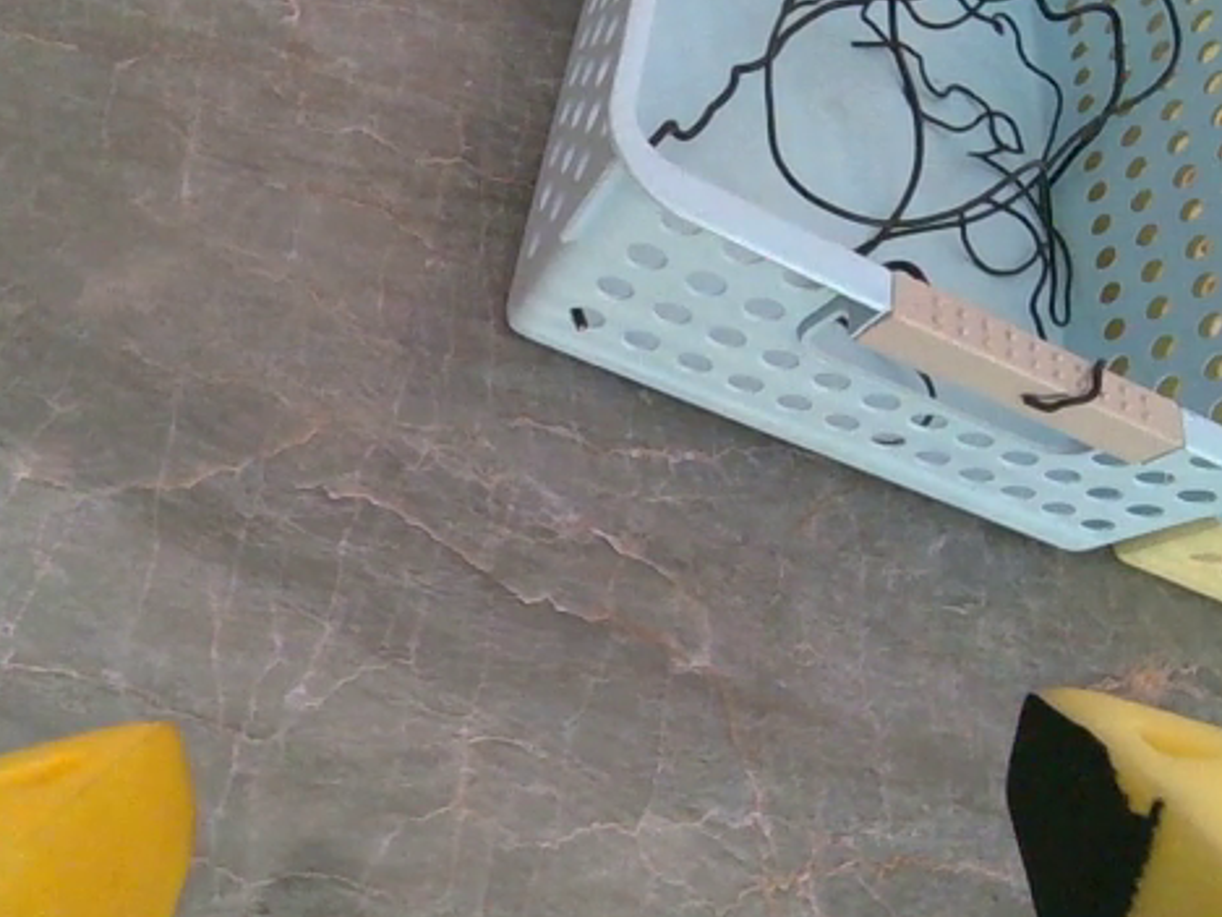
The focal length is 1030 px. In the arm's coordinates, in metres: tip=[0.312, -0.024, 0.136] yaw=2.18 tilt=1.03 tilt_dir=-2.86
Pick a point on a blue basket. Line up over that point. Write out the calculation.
Blue basket: pixel (677, 267)
Spot straight below the gripper: (292, 840)
Offset right in the image ≈ 0.054 m
Offset up in the image ≈ 0.109 m
Image right, in the arm's axes = (cos(yaw), sin(yaw)) = (cos(2.18), sin(2.18)) = (-0.572, 0.820)
Image up, in the arm's axes = (-sin(yaw), cos(yaw)) = (-0.820, -0.572)
Move = offset right × image right + offset up × image up = 0.054 × (-0.572, 0.820) + 0.109 × (-0.820, -0.572) = (-0.120, -0.018) m
Goal = tip + move = (0.312, -0.024) + (-0.120, -0.018) = (0.192, -0.042) m
Length of the move = √((-0.120)² + (-0.018)²) = 0.121 m
Lined up already (within 0.02 m)? 0.121 ≥ 0.02, so no
